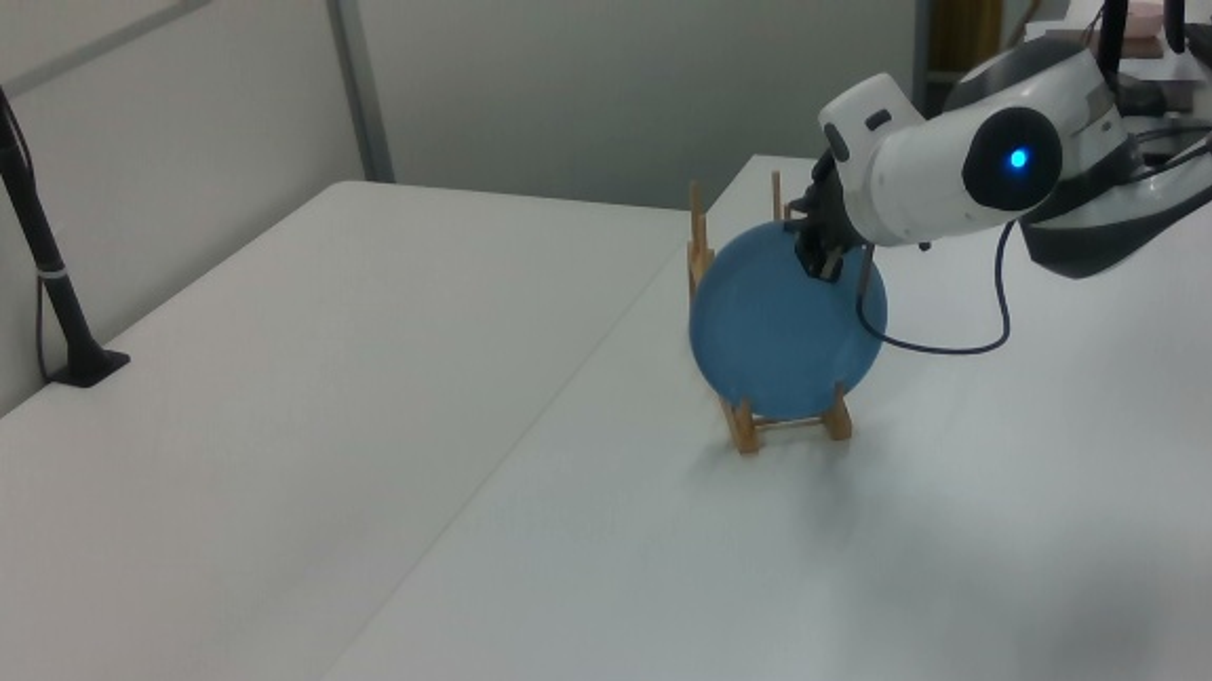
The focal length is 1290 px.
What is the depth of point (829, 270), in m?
1.132
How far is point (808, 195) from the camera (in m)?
1.171
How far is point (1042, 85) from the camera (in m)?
0.912
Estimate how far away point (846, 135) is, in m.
0.998
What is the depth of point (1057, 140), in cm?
88.7
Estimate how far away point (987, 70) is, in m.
0.933
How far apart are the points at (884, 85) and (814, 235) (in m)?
0.187
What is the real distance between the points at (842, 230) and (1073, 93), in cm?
22.4
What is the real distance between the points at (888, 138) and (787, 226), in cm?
21.9
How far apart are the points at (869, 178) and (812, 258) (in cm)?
14.9
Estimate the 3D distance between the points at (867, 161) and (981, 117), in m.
0.130
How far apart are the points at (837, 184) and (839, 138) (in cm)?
6.2
